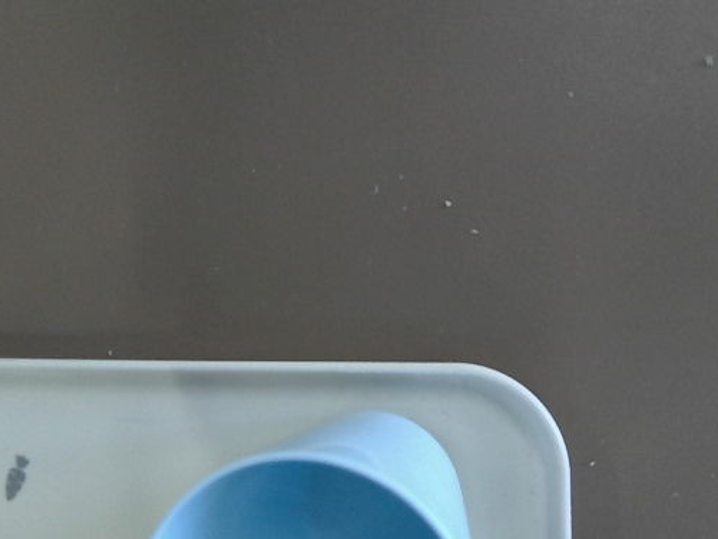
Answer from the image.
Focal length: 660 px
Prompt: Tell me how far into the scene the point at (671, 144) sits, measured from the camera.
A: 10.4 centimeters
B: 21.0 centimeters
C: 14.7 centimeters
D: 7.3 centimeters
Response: B: 21.0 centimeters

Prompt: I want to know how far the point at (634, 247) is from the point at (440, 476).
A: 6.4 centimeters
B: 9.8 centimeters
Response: B: 9.8 centimeters

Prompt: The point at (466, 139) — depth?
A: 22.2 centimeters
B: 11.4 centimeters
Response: A: 22.2 centimeters

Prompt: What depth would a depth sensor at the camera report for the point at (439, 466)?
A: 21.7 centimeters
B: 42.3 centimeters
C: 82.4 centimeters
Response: A: 21.7 centimeters

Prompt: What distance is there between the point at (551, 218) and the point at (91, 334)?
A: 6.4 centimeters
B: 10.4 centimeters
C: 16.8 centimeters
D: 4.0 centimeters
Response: C: 16.8 centimeters

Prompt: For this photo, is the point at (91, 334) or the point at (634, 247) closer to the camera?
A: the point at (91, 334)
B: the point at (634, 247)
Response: B: the point at (634, 247)

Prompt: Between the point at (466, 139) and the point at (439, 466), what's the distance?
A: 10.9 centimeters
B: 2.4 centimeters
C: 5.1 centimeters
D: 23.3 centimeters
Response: A: 10.9 centimeters

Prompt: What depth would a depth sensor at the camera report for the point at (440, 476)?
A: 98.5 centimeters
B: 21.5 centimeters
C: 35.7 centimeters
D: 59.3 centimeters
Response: B: 21.5 centimeters

